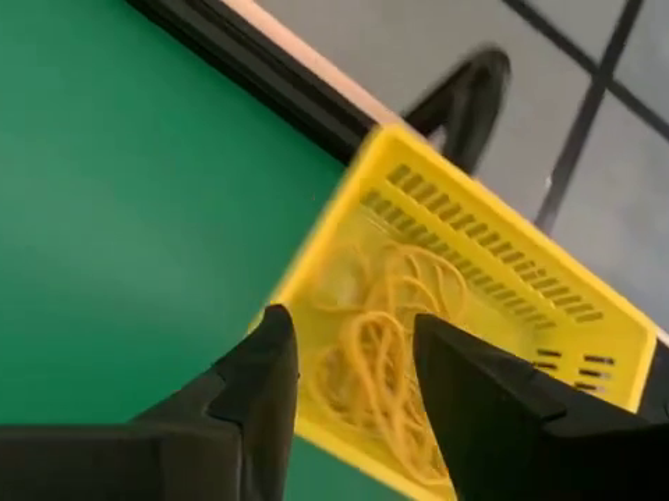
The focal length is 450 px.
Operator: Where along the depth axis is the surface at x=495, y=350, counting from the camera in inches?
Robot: It's 3 inches away.
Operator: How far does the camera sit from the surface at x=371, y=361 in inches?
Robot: The surface at x=371, y=361 sits about 8 inches away.
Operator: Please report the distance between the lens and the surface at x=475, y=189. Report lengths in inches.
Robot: The camera is 7 inches from the surface at x=475, y=189.
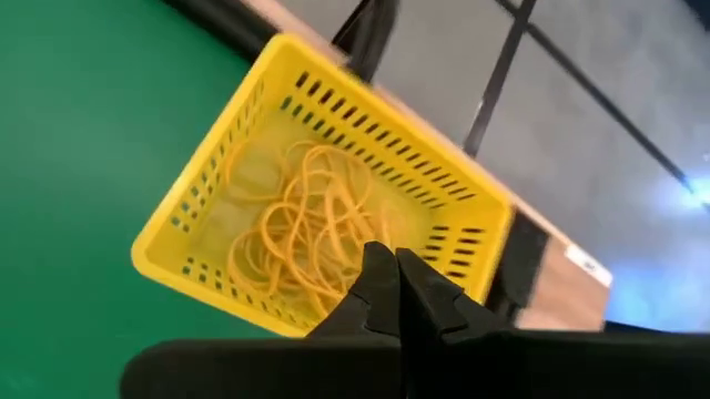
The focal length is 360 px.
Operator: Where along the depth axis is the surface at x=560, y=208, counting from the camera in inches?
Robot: It's 60 inches away.
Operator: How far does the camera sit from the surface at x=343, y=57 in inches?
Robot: The surface at x=343, y=57 sits about 9 inches away.
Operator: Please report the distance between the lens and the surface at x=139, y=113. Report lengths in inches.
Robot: The camera is 7 inches from the surface at x=139, y=113.
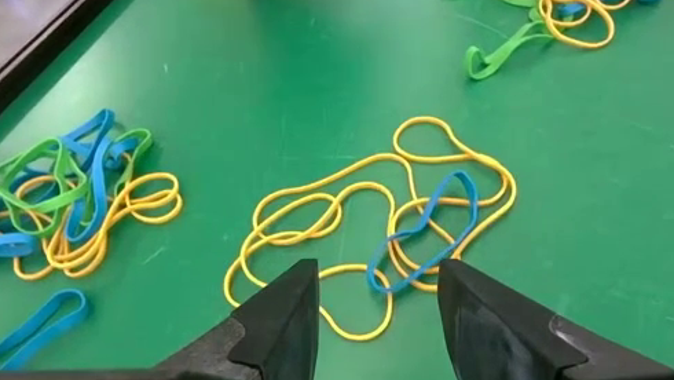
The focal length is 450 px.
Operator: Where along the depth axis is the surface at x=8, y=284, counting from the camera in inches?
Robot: It's 10 inches away.
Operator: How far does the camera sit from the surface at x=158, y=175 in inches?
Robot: The surface at x=158, y=175 sits about 11 inches away.
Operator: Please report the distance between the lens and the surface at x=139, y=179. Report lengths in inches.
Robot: The camera is 11 inches from the surface at x=139, y=179.
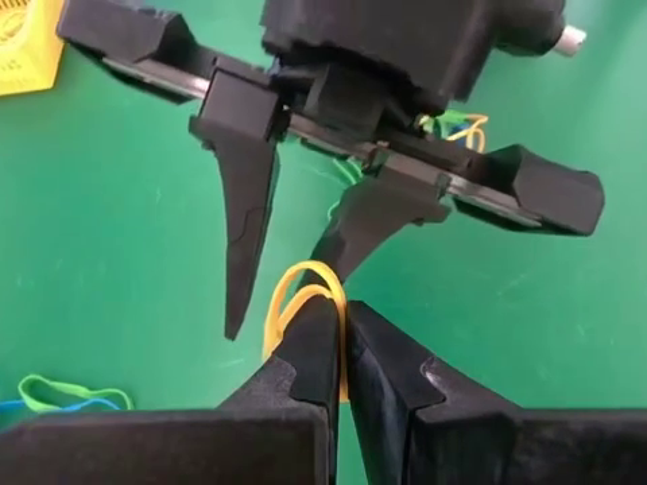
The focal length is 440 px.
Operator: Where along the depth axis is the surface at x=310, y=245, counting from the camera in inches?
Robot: It's 12 inches away.
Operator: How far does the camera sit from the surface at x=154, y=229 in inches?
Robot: The surface at x=154, y=229 sits about 13 inches away.
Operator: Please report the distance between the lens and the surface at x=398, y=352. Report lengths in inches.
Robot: The camera is 3 inches from the surface at x=398, y=352.
